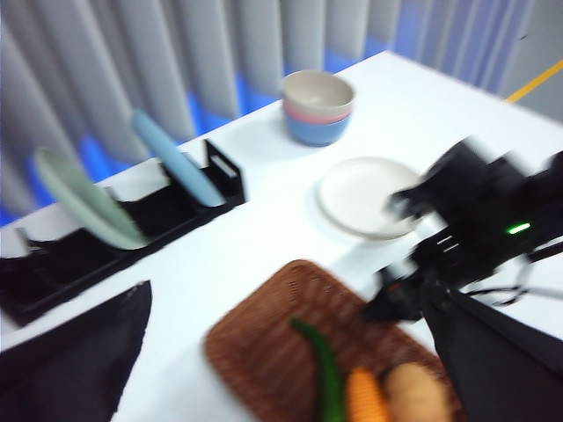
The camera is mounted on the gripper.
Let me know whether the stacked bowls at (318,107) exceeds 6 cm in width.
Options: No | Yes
Yes
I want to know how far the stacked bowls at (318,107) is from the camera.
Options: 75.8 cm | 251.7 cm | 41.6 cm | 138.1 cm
75.8 cm
